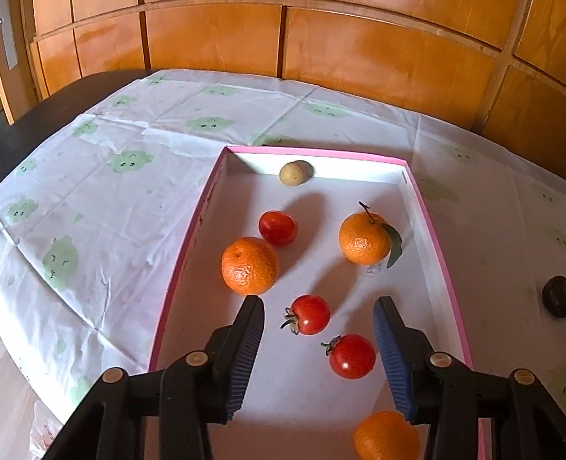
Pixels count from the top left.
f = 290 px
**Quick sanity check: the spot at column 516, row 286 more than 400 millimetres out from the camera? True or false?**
False.

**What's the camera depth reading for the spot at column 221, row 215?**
255 millimetres.

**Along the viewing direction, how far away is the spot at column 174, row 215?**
261 millimetres.

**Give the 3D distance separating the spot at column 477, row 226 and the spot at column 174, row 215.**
308 millimetres.

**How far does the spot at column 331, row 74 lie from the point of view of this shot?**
469 millimetres.

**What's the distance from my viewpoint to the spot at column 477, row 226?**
261 millimetres.

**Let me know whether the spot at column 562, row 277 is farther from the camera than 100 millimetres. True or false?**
True.

